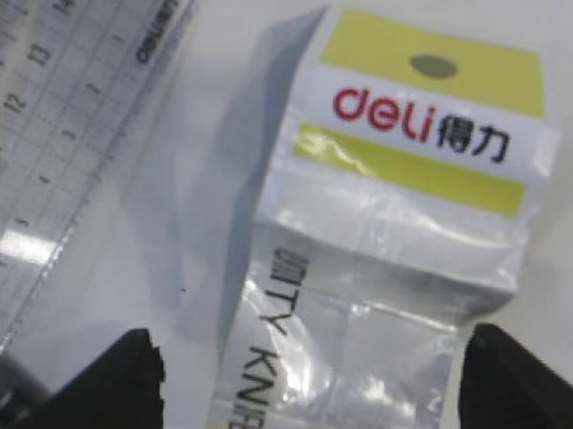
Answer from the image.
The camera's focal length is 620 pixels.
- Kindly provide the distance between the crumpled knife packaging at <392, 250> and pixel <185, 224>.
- about 0.051 meters
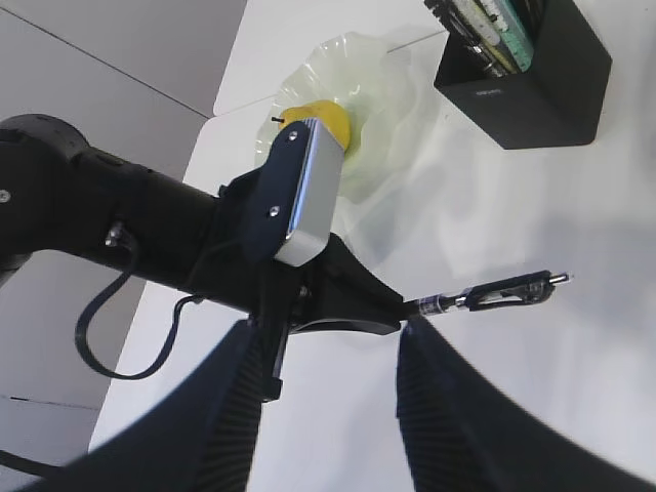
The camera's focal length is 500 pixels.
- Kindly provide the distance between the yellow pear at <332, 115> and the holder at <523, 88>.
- about 0.266 meters
